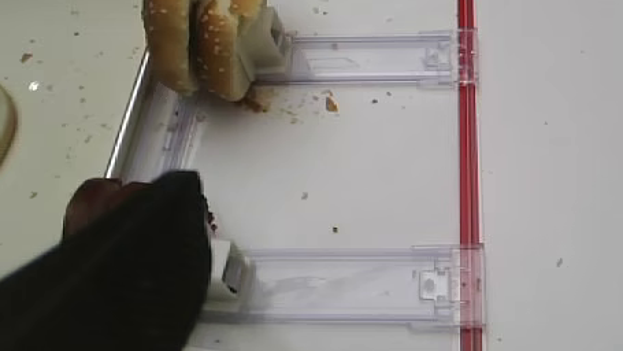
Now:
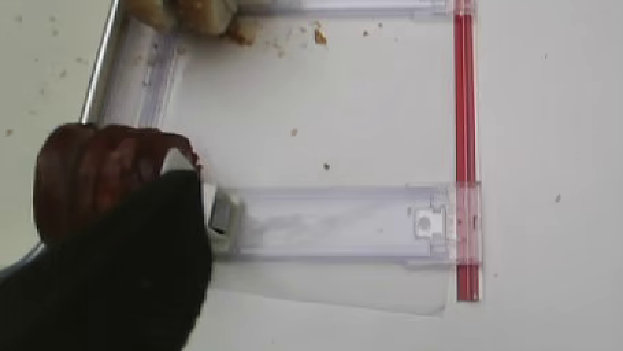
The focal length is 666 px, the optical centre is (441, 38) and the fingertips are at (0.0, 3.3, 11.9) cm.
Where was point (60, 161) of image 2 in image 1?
[87, 211]
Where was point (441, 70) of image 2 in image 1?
[446, 136]
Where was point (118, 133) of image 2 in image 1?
[139, 186]
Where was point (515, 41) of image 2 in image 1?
[516, 109]
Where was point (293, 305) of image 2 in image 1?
out of view
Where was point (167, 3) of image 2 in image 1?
[192, 68]
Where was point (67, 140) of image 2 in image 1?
[94, 193]
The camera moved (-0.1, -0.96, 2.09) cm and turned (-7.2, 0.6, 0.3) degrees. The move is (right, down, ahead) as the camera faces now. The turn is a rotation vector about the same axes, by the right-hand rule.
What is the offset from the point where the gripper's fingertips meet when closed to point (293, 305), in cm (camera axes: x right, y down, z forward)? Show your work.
Same point in image 1: out of view, so can't triangulate
Estimated depth ≈ 30.4 cm
Right of the camera ≈ -6.7 cm
Down from the camera ≈ 12.0 cm
Offset = (right, down, depth) − fingertips = (-6.7, 12.0, 30.4) − (0.0, 3.3, 11.9) = (-6.7, 8.7, 18.5) cm
Would the fingertips close on that exact spot? no
